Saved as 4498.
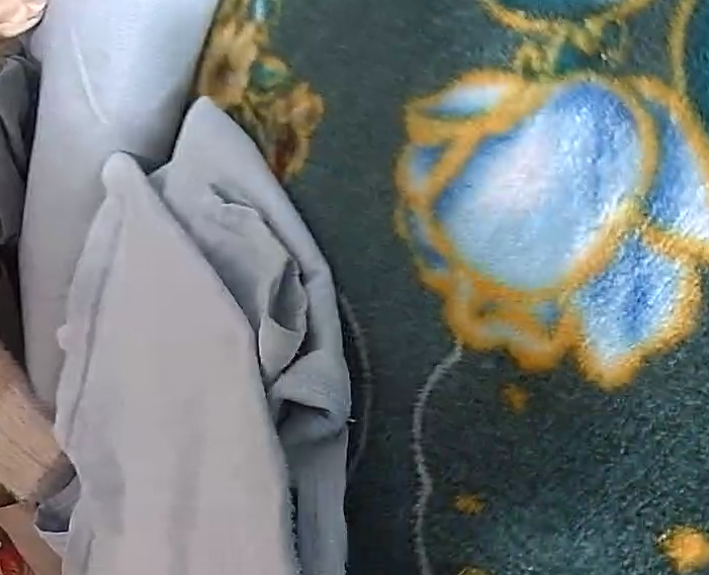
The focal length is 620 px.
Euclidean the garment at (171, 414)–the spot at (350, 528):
2.5 in.
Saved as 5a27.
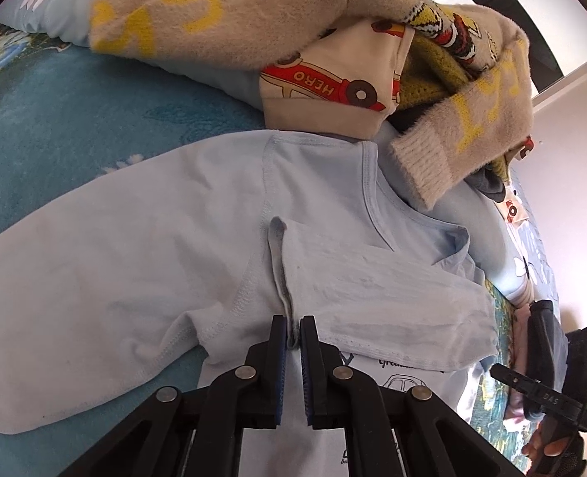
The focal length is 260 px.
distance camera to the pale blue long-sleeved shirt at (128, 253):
4.7 in.
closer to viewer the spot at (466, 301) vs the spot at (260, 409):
The spot at (260, 409).
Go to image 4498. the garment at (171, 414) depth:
7.1 in.
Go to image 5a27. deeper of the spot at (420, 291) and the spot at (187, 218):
The spot at (420, 291).
